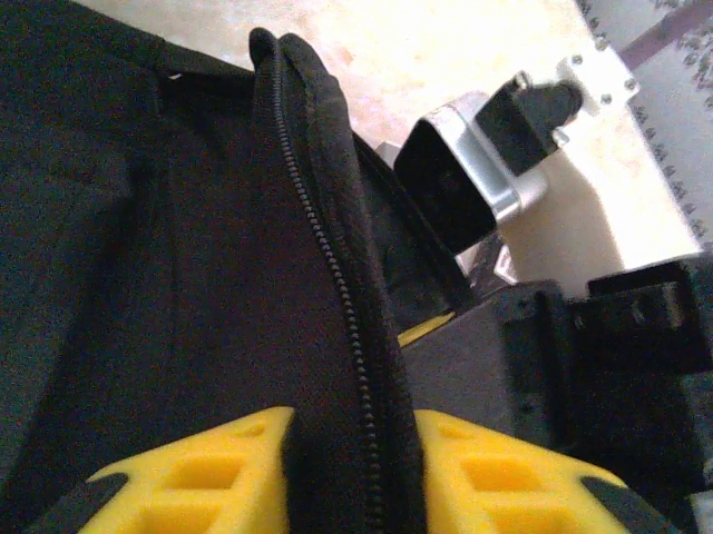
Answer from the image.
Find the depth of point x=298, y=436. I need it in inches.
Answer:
Somewhere near 3.6 inches.
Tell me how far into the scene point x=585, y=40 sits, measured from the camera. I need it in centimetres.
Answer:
Close to 54.9 centimetres.
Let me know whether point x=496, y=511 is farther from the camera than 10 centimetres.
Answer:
No.
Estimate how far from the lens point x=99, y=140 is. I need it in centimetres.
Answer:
I'd estimate 28.0 centimetres.
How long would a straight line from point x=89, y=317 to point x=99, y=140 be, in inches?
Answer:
The distance is about 4.6 inches.
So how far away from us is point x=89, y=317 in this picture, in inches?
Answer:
9.6 inches.
